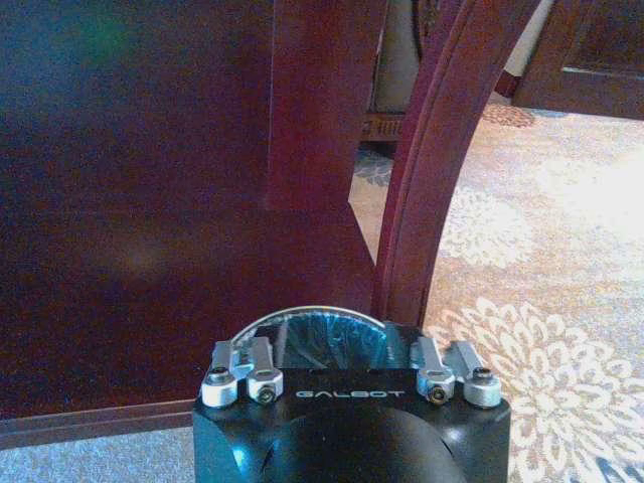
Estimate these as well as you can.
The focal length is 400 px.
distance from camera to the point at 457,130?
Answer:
15.3 inches.
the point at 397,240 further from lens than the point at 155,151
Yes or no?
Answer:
No.
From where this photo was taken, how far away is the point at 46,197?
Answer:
26.9 inches.
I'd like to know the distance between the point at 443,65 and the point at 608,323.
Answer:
28.6 inches.
